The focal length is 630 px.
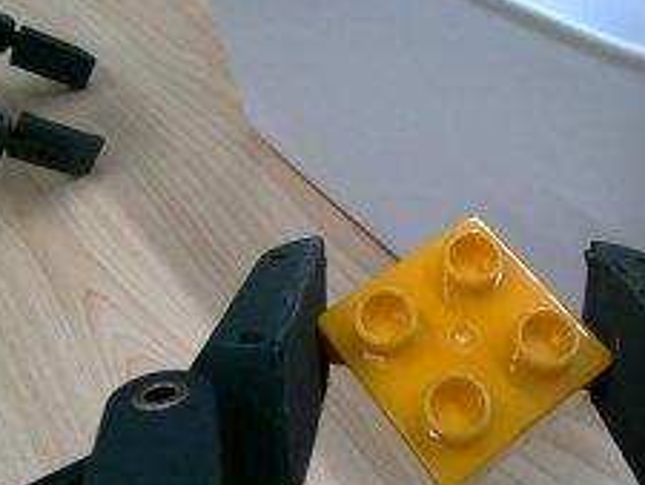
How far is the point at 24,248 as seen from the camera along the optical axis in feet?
1.049

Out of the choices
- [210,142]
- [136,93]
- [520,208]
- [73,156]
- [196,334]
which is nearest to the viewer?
[520,208]

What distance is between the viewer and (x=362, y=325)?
0.092 metres

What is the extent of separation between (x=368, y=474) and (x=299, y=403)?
15.0cm

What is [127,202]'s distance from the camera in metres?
0.331

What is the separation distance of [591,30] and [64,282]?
256 millimetres

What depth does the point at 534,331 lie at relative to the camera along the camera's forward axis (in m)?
0.090

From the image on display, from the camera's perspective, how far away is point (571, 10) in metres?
0.326

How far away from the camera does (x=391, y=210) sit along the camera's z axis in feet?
0.807

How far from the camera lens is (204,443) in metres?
0.063

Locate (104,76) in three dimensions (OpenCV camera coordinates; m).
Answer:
(-0.133, -0.103, 0.412)

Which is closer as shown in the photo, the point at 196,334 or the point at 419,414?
the point at 419,414

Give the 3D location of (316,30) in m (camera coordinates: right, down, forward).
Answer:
(-0.001, -0.070, 0.211)

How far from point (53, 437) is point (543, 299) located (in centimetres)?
21.8

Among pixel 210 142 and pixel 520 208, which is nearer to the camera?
pixel 520 208

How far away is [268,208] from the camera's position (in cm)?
31.5

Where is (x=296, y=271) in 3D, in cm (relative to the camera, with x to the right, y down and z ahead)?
(-0.4, 0.4, 9.5)

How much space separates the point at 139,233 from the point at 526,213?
0.205 meters

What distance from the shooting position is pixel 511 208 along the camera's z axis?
0.175 metres

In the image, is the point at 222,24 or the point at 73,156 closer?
the point at 222,24

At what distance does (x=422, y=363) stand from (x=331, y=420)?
15.2cm

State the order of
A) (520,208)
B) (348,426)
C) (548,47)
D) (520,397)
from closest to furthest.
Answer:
1. (520,397)
2. (548,47)
3. (520,208)
4. (348,426)

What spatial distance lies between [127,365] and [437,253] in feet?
0.649
